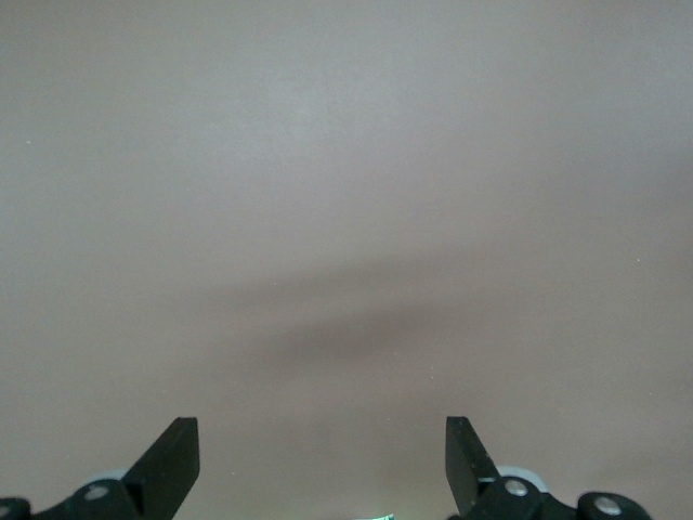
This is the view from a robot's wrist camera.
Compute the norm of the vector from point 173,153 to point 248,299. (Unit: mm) approx. 215 millimeters
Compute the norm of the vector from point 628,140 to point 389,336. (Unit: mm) approx. 424 millimeters
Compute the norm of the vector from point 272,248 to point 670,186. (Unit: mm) approx. 561 millimeters
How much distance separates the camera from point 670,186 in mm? approx. 582 millimeters
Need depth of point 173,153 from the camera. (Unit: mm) approx. 536 millimeters
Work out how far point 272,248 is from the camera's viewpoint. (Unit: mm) approx. 569 millimeters
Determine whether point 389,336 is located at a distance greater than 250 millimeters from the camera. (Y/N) Y
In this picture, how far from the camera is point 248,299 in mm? approx. 583 millimeters
